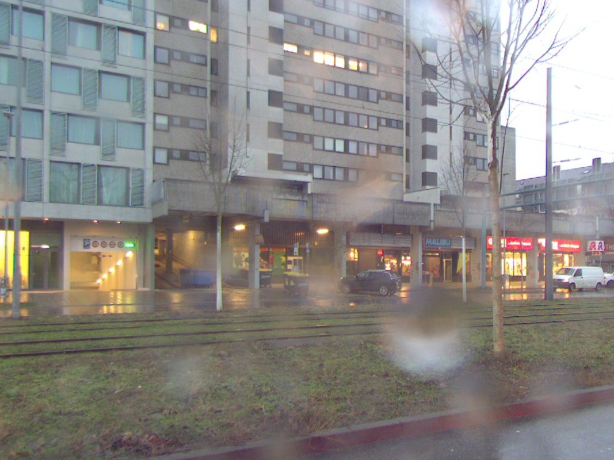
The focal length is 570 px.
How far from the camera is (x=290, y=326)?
1133 centimetres

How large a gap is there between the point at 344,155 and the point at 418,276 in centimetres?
1635

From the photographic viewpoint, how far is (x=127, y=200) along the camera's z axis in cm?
3632

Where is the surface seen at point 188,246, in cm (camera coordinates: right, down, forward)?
(-1120, 157, 5446)

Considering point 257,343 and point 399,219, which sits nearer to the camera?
point 257,343

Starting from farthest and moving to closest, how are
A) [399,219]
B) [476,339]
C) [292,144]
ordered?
[292,144], [399,219], [476,339]

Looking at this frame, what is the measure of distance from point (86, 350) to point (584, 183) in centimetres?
3495

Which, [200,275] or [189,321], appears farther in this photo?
[200,275]

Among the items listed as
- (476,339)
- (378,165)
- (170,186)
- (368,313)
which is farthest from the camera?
(378,165)

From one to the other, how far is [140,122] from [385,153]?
98.3ft

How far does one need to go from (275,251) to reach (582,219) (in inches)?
1225

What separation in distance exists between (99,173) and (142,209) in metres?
3.94

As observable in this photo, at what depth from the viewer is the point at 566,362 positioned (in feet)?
23.2

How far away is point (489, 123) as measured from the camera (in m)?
7.50

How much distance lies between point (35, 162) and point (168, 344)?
29.5 metres

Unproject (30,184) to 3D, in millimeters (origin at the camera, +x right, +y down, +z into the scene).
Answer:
(-16026, -2519, 33927)

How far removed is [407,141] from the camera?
6183 centimetres

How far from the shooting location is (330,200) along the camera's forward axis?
41634 millimetres

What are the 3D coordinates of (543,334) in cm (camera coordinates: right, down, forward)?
(428, 182, 1000)

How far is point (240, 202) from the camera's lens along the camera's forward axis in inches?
1434

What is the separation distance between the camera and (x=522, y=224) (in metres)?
51.3

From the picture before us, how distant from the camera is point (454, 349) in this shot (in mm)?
8636

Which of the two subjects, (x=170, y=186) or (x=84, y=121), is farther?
(x=84, y=121)
